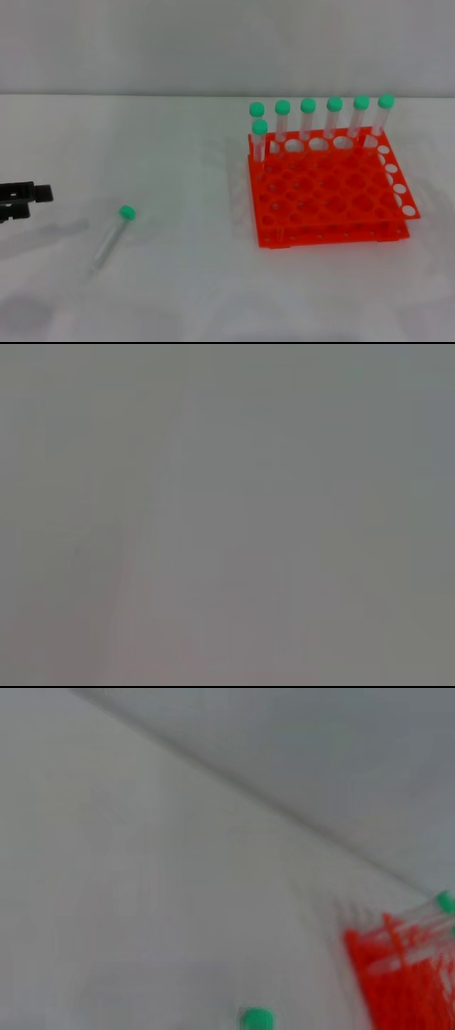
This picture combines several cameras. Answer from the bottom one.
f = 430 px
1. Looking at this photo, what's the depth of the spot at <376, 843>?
59.4 cm.
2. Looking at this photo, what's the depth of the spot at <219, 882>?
39.3 cm.
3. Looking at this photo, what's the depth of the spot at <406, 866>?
64.0 cm.
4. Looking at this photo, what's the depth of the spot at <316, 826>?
56.1 cm.
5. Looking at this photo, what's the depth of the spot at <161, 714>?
42.9 cm.
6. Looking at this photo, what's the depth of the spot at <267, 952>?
39.2 cm.
